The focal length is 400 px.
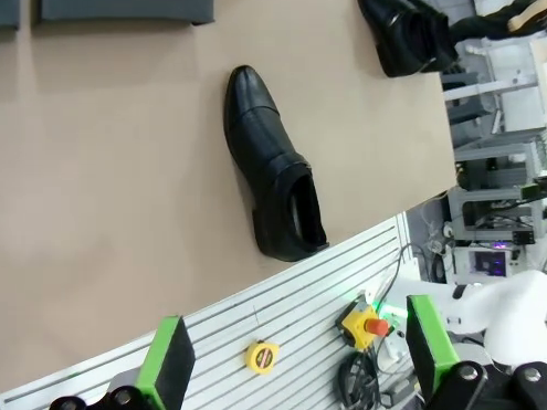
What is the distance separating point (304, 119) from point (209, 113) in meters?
0.174

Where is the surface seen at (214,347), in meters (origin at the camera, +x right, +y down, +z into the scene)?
(-0.105, 0.252, 0.677)

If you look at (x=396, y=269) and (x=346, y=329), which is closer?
(x=346, y=329)

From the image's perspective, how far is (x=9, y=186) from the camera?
36.6 centimetres

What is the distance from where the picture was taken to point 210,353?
0.671 meters

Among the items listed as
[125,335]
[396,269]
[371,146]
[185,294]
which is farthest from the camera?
[396,269]

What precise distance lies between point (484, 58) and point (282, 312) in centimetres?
394.9

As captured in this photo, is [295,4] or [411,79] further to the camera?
[411,79]

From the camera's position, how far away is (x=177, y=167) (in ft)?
1.625

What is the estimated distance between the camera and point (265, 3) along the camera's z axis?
1.936 feet

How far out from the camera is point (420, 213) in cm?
258.9

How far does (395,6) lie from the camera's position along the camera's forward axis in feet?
2.356

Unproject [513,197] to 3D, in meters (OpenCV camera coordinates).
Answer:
(1.582, -0.049, 2.333)

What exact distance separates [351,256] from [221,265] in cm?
45.0

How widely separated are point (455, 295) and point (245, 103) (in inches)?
25.38

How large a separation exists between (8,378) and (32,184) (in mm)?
219

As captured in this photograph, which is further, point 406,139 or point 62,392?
point 406,139

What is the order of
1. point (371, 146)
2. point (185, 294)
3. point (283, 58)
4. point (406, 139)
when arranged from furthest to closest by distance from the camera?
1. point (406, 139)
2. point (371, 146)
3. point (283, 58)
4. point (185, 294)

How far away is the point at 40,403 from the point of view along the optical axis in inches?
18.86

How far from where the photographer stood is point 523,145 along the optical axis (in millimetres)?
2121

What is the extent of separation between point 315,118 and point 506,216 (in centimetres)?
243.0

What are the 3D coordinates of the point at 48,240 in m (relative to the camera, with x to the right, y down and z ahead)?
(-0.247, 0.039, 0.393)

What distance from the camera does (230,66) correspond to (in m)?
0.548
